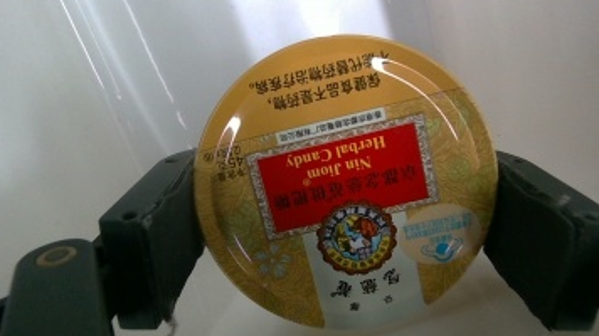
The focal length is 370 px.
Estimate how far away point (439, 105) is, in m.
0.07
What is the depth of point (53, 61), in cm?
15.1
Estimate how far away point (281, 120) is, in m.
0.07
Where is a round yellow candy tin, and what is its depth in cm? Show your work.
Pixel: (347, 170)
Endpoints: (239, 288), (450, 77)
Size in pixels = √((450 − 239)² + (288 − 77)²) = 298 px
Actual size ≈ 6.5 cm
Distance from the camera = focal length × actual size / size in pixels = 370 × 6.5 / 298 = 8.1 cm
